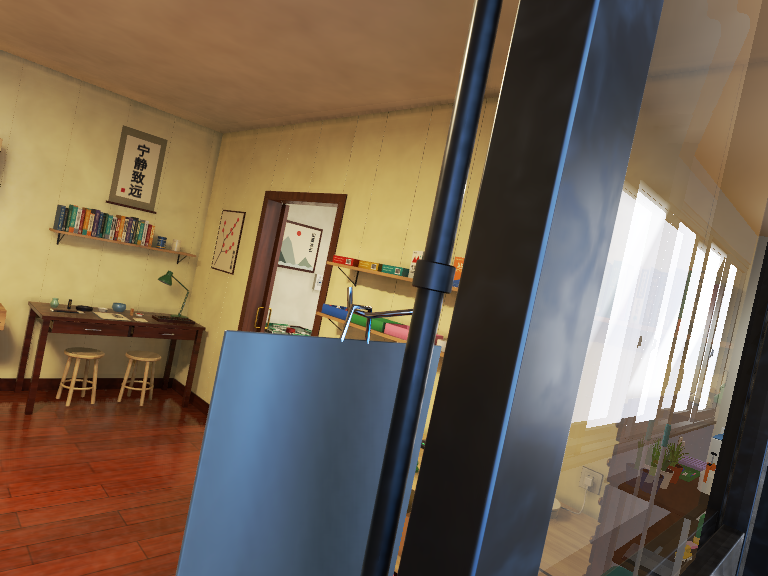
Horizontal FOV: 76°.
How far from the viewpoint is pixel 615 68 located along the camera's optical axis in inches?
7.03

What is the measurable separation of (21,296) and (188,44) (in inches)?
106.47

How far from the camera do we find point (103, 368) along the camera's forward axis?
4.647 meters

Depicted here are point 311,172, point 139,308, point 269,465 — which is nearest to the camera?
point 269,465

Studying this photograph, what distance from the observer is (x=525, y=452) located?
0.179 metres

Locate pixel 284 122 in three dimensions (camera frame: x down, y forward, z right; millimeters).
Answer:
(-1402, 4162, -843)

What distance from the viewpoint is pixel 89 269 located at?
14.541 ft

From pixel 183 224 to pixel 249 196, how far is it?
91.3cm

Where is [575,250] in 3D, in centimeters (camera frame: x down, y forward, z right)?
(-1.4, 18.0, 7.0)

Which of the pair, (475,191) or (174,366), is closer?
(475,191)

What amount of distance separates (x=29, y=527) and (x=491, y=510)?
3.143m

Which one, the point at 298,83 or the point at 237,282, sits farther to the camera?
the point at 237,282

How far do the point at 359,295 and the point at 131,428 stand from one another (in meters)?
2.220

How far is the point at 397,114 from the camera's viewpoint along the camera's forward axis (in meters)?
3.269

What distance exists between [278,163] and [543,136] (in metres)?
4.305

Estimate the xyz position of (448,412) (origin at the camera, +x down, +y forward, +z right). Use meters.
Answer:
(0.046, 0.182, 0.024)

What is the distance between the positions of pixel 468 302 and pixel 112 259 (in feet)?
16.606

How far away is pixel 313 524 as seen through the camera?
1.089 feet

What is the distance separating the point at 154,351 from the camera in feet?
16.244

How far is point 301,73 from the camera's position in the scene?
2.979m

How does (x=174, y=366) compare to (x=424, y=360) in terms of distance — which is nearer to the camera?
(x=424, y=360)

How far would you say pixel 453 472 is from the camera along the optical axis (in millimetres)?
177

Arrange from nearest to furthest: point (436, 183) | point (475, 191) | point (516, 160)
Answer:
point (516, 160) < point (475, 191) < point (436, 183)
